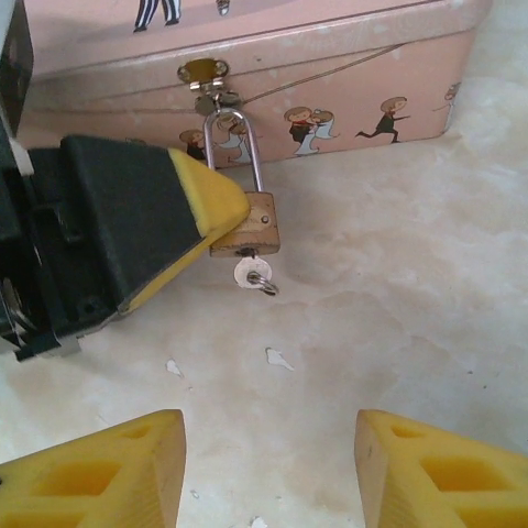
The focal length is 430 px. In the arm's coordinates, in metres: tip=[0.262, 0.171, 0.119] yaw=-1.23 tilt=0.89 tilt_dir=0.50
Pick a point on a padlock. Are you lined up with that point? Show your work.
Padlock: pixel (249, 223)
Spot straight below the gripper: (317, 448)
Gap right in the image: about -0.018 m
Gap up in the image: about 0.086 m
Image right, in the arm's axes = (cos(yaw), sin(yaw)) = (cos(-1.23), sin(-1.23)) = (0.334, -0.942)
Image up, in the arm's axes = (-sin(yaw), cos(yaw)) = (0.942, 0.334)
Move = gap right * image right + gap up * image up = -0.018 * (0.334, -0.942) + 0.086 * (0.942, 0.334) = (0.075, 0.046) m
Target = tip + move = (0.262, 0.171) + (0.075, 0.046) = (0.337, 0.217) m
Length of the move = sqrt(0.075^2 + 0.046^2) = 0.088 m
Lined up (within 0.02 m)? 0.088 >= 0.02, so no
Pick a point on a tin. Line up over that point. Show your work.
Tin: pixel (355, 66)
Spot straight below the gripper: (317, 448)
Gap right in the image: about 0.033 m
Gap up in the image: about 0.161 m
Image right, in the arm's axes = (cos(yaw), sin(yaw)) = (cos(-1.23), sin(-1.23)) = (0.334, -0.942)
Image up, in the arm's axes = (-sin(yaw), cos(yaw)) = (0.942, 0.334)
Move = gap right * image right + gap up * image up = 0.033 * (0.334, -0.942) + 0.161 * (0.942, 0.334) = (0.163, 0.023) m
Target = tip + move = (0.262, 0.171) + (0.163, 0.023) = (0.425, 0.194) m
Length of the move = sqrt(0.163^2 + 0.023^2) = 0.165 m
Lined up already (within 0.02 m)? 0.165 >= 0.02, so no
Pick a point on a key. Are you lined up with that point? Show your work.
Key: pixel (251, 272)
Spot straight below the gripper: (317, 448)
Gap right in the image: about -0.020 m
Gap up in the image: about 0.069 m
Image right, in the arm's axes = (cos(yaw), sin(yaw)) = (cos(-1.23), sin(-1.23)) = (0.334, -0.942)
Image up, in the arm's axes = (-sin(yaw), cos(yaw)) = (0.942, 0.334)
Move = gap right * image right + gap up * image up = -0.020 * (0.334, -0.942) + 0.069 * (0.942, 0.334) = (0.058, 0.042) m
Target = tip + move = (0.262, 0.171) + (0.058, 0.042) = (0.320, 0.213) m
Length of the move = sqrt(0.058^2 + 0.042^2) = 0.072 m
Lined up (within 0.02 m)? 0.072 >= 0.02, so no
